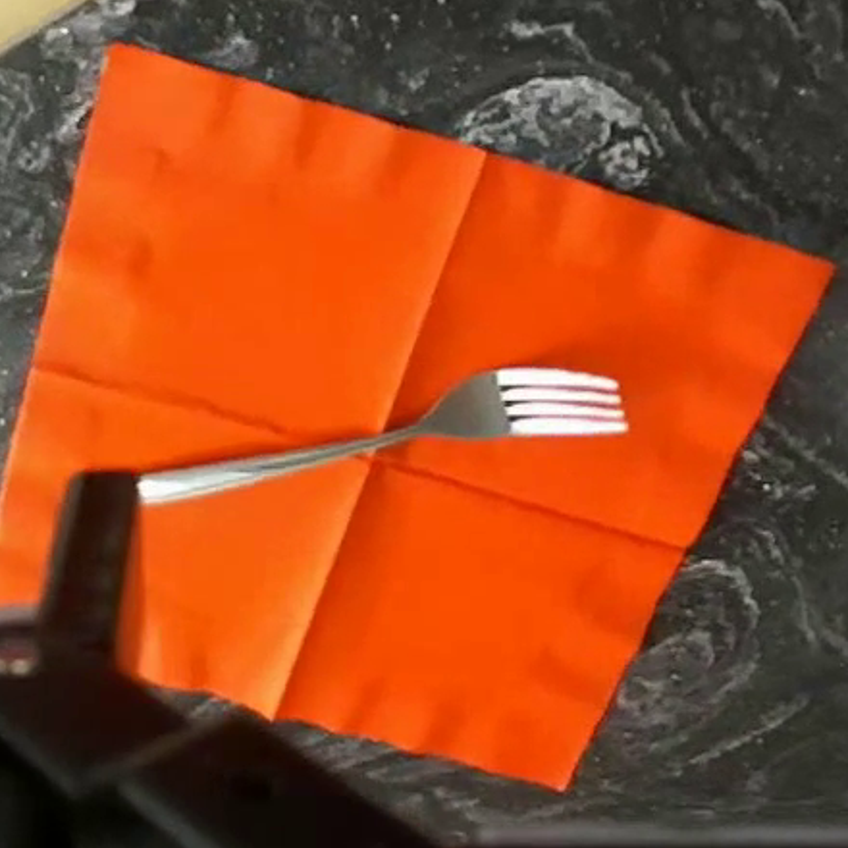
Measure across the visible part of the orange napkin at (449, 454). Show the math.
Real span ≈ 25.2 cm
Edge pixels: (41, 334), (700, 529)
Apparent span = √((700 - 41)² + (529 - 334)²) = 687 px
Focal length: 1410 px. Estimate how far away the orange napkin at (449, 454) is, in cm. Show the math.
Distance = focal length · real span / apparent span = 1410 · 25.2 / 687 = 51.7 cm
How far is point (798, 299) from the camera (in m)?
0.48
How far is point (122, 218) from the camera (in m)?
0.48
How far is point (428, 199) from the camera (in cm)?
47.3
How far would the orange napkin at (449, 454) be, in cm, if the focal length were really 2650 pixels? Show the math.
Distance = focal length · real span / apparent span = 2650 · 25.2 / 687 = 97.2 cm
